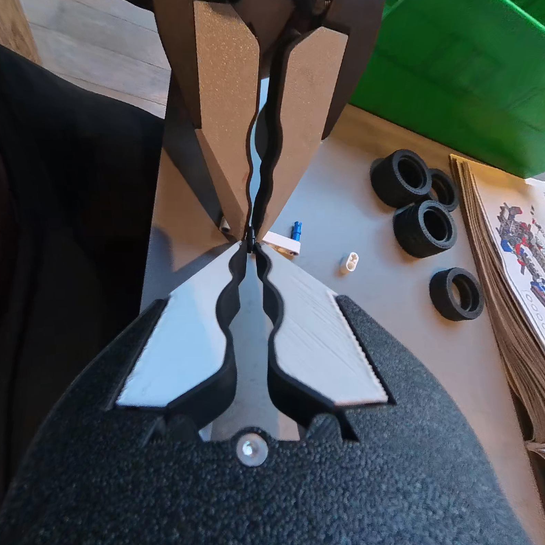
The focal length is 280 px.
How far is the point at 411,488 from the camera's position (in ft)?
0.160

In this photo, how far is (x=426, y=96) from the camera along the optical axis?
0.244 meters

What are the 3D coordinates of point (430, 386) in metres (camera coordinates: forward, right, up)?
(0.071, 0.038, -0.028)

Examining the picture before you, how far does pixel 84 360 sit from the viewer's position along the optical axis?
19.9 cm

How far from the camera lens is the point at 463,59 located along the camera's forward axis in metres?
0.212

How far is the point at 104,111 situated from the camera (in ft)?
0.904

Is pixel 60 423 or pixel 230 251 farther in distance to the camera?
pixel 230 251

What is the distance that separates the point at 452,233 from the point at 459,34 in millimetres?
134

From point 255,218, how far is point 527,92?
0.253 metres

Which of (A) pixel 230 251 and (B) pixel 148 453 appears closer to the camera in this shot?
(B) pixel 148 453

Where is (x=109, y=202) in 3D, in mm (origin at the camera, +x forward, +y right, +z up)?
(257, -158, 68)

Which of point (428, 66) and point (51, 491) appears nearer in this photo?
point (51, 491)

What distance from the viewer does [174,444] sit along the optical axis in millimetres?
51

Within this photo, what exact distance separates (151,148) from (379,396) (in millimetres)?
318

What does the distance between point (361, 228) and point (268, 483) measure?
201 mm

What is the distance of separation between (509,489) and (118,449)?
0.935 ft

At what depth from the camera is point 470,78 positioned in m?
0.227

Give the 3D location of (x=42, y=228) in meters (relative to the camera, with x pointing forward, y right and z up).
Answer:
(0.210, -0.186, 0.035)

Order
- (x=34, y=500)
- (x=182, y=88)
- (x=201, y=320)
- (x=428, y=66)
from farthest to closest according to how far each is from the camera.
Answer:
(x=428, y=66), (x=182, y=88), (x=201, y=320), (x=34, y=500)

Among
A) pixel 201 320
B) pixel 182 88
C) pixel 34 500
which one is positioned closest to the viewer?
pixel 34 500

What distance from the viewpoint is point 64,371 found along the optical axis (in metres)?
0.190

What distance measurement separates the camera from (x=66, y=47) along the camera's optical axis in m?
0.840

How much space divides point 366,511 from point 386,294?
0.185 m
